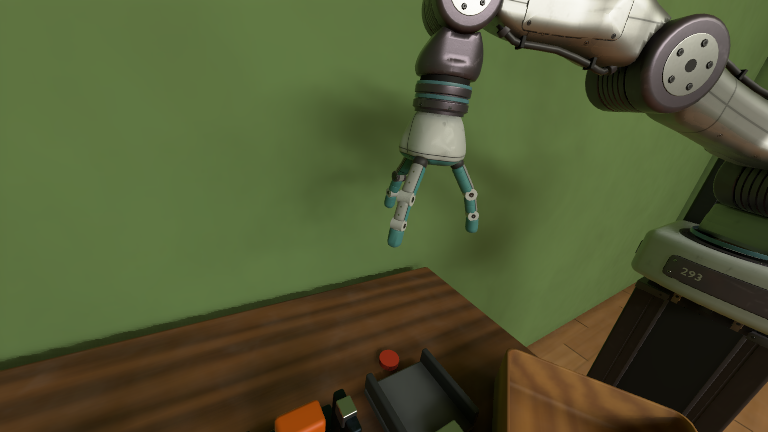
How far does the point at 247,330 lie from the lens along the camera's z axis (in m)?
0.472

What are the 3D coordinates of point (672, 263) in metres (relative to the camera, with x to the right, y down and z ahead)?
(0.443, 0.073, 0.424)

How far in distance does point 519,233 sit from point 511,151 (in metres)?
0.366

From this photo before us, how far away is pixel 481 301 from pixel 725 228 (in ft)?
2.502

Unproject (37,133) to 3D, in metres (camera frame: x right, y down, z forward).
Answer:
(-0.425, -0.101, 0.340)

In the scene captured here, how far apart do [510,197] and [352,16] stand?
2.372ft

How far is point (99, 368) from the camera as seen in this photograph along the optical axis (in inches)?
14.97

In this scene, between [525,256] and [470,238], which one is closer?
[470,238]

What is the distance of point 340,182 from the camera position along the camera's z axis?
58.1 centimetres

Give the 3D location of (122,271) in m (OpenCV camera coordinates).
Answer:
(-0.415, 0.088, 0.439)

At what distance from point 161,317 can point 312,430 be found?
406mm

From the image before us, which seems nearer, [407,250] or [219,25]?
[219,25]

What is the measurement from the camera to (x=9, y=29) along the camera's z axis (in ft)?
0.989

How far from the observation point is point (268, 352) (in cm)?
43.8

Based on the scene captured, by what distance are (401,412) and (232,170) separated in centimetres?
44.8

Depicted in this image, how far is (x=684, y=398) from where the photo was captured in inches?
22.27

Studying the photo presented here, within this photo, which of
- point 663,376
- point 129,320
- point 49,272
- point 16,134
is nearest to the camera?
point 16,134

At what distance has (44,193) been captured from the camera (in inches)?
14.25

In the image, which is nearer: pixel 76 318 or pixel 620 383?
pixel 76 318

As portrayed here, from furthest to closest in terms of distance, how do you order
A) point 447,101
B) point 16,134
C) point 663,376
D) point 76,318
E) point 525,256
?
point 525,256 > point 663,376 > point 76,318 > point 16,134 > point 447,101

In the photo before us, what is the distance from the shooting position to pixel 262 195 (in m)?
0.508

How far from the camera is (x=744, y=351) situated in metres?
0.495

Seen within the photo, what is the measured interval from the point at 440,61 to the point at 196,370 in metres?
0.506
